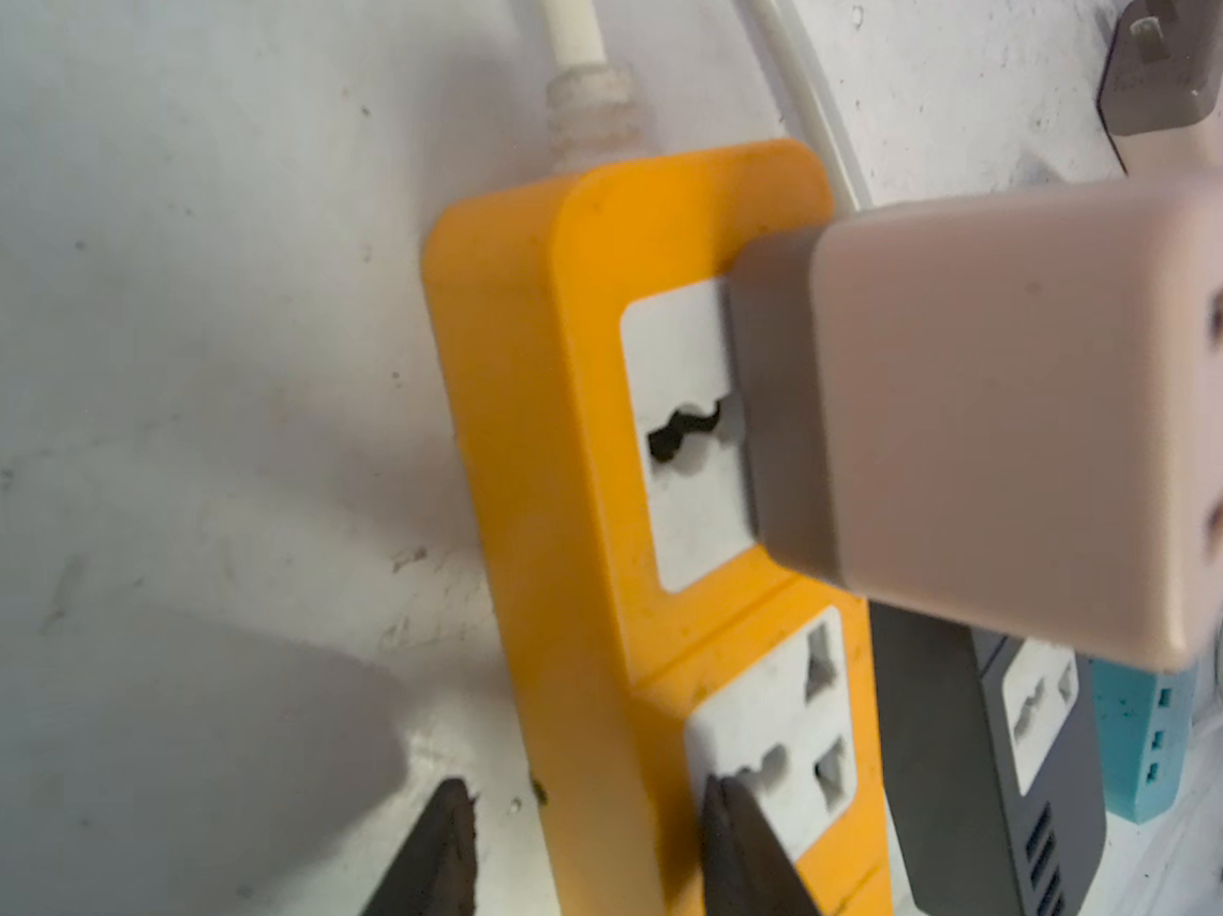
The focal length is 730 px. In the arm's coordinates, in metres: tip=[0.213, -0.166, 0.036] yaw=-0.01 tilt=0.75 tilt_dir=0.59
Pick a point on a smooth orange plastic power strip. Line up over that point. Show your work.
Smooth orange plastic power strip: pixel (545, 254)
Going straight down, the gripper lands at: (586, 826)
Offset right in the image ≈ -0.013 m
Offset up in the image ≈ 0.068 m
Image right, in the arm's axes = (cos(yaw), sin(yaw)) = (cos(-0.01), sin(-0.01)) = (1.000, -0.010)
Image up, in the arm's axes = (-sin(yaw), cos(yaw)) = (0.010, 1.000)
Move = offset right × image right + offset up × image up = -0.013 × (1.000, -0.010) + 0.068 × (0.010, 1.000) = (-0.012, 0.068) m
New position = tip + move = (0.213, -0.166) + (-0.012, 0.068) = (0.201, -0.098) m
Distance to move = √((-0.012)² + 0.068²) = 0.069 m
Already lined up (within 0.02 m)? 0.069 ≥ 0.02, so no
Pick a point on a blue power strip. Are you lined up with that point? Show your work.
Blue power strip: pixel (1138, 701)
Going straight down, the gripper lands at: (586, 826)
Offset right in the image ≈ 0.207 m
Offset up in the image ≈ -0.042 m (measured parallel to the ground, though from here the point appears above the landing spot)
Image right, in the arm's axes = (cos(yaw), sin(yaw)) = (cos(-0.01), sin(-0.01)) = (1.000, -0.010)
Image up, in the arm's axes = (-sin(yaw), cos(yaw)) = (0.010, 1.000)
Move = offset right × image right + offset up × image up = 0.207 × (1.000, -0.010) + (-0.042) × (0.010, 1.000) = (0.207, -0.044) m
New position = tip + move = (0.213, -0.166) + (0.207, -0.044) = (0.420, -0.210) m
Distance to move = √(0.207² + (-0.044)²) = 0.212 m
Lined up (within 0.02 m)? 0.212 ≥ 0.02, so no
